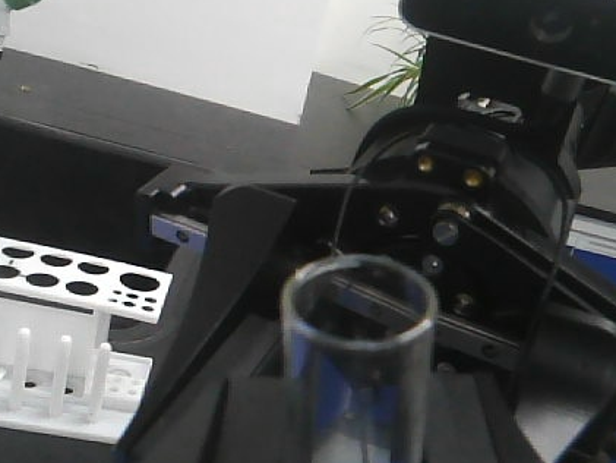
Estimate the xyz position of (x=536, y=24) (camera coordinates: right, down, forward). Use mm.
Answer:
(54, -49, 169)

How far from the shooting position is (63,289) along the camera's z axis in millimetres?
540

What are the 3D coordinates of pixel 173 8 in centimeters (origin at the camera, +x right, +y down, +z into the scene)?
(-27.2, -45.4, 150.4)

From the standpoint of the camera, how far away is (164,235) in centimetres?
22.4

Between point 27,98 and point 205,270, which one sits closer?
point 205,270

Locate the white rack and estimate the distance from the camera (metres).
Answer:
[29, 274], 0.548 metres

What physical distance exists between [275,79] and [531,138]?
138.7 centimetres

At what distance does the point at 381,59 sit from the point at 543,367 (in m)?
2.259

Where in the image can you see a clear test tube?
[357,362]

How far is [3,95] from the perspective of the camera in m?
1.222

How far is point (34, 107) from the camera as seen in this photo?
121.5 cm

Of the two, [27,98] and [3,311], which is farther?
[27,98]

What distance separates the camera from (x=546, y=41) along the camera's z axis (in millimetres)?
172

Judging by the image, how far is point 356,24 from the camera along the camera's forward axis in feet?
7.545

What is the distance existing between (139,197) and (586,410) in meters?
0.142

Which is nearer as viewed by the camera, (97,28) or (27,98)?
(27,98)

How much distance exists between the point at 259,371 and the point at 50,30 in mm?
1510

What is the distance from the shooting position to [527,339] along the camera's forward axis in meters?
0.176

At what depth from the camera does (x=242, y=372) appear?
6.93 inches
